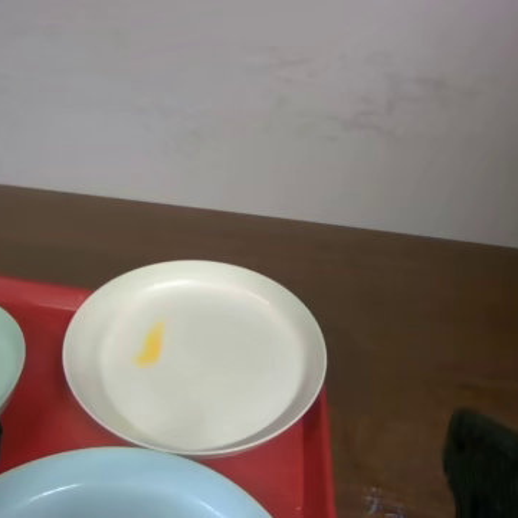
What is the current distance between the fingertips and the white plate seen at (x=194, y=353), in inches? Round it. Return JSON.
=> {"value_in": 10}
